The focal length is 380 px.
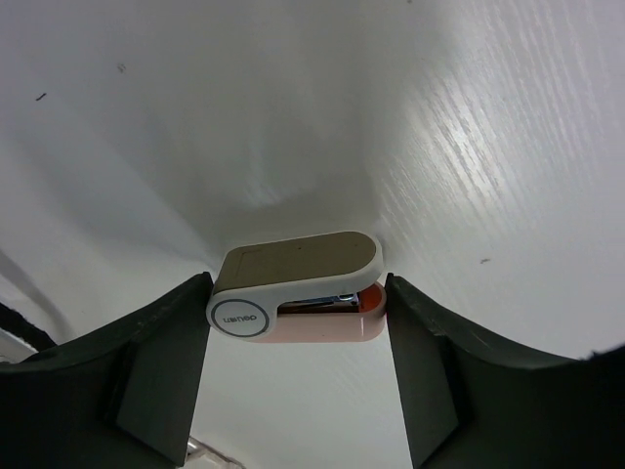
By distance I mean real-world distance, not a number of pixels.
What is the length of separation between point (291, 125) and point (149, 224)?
70 mm

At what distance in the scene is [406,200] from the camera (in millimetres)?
142

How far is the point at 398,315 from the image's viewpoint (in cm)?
12.0

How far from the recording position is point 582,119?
0.123 meters

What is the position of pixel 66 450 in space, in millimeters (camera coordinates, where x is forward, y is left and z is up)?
(63, 42, -36)

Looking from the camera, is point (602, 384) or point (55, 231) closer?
point (602, 384)

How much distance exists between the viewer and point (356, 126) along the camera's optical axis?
0.414ft

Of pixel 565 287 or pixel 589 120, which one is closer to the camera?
pixel 589 120

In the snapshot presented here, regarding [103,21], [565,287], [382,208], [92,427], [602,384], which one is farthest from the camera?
[565,287]

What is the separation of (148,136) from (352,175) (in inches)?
2.80

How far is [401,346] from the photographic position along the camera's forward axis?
116 millimetres

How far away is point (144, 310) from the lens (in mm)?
104

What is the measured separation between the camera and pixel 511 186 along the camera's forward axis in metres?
0.137

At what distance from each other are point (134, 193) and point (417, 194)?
0.105 m

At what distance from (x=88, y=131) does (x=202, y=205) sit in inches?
1.77

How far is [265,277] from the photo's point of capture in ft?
0.417

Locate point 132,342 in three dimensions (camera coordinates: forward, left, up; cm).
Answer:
(8.2, 4.0, -2.3)

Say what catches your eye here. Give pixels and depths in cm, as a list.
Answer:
- pink stapler (293, 281): 12.2 cm
